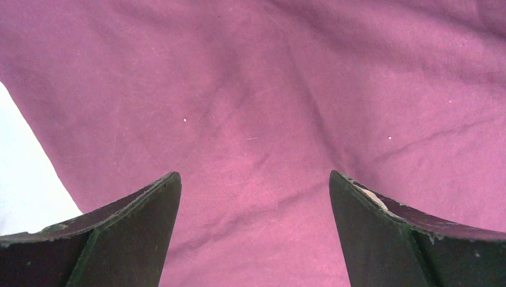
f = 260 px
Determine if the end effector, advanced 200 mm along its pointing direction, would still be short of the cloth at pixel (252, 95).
no
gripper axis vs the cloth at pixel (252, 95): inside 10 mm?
no
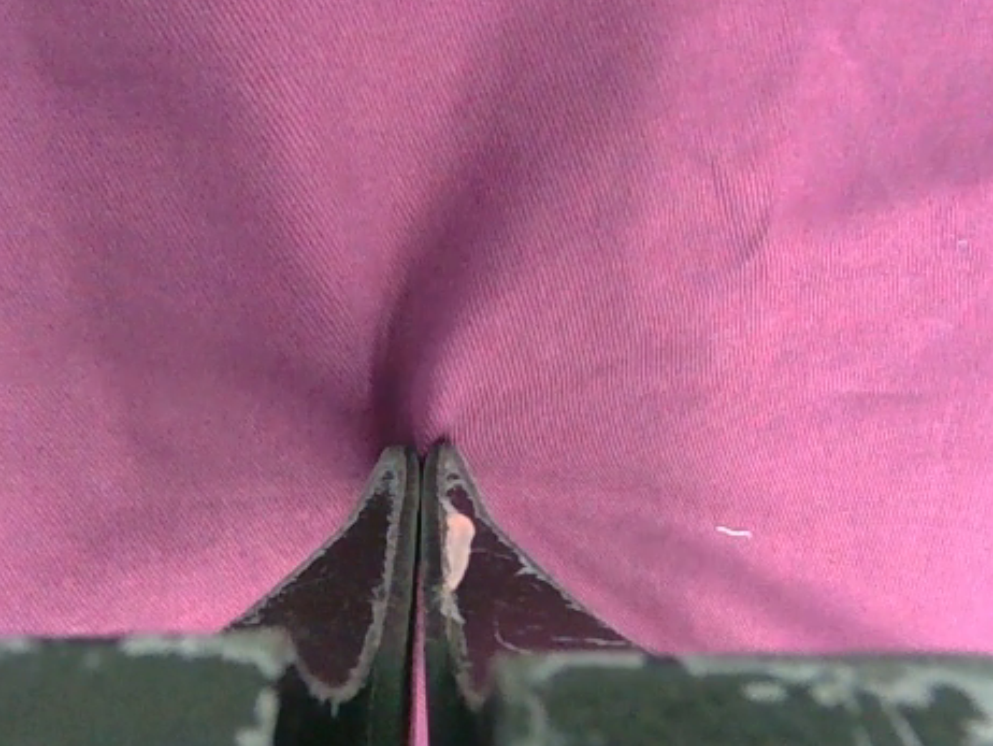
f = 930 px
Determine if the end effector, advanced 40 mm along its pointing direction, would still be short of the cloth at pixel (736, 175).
no
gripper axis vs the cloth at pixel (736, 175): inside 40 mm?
no
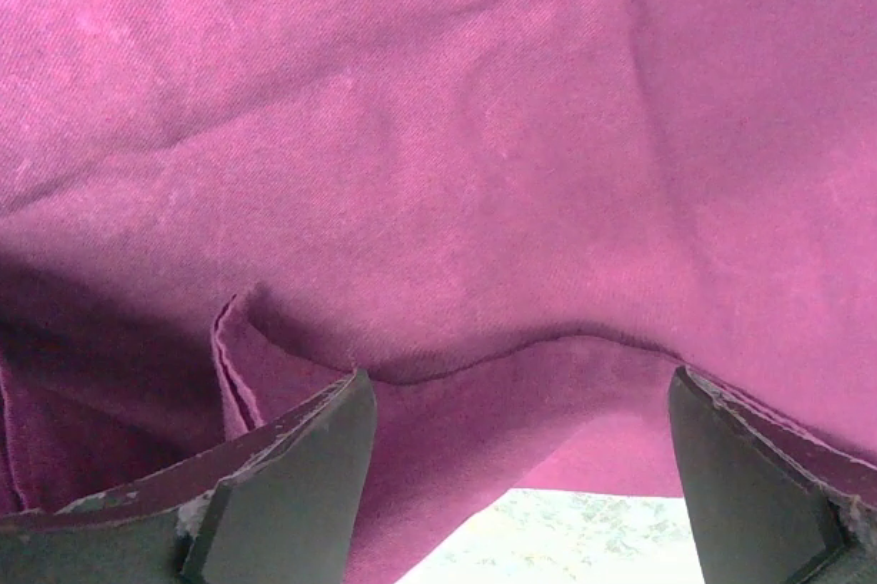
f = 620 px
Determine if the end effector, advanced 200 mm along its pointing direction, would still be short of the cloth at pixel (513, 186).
no
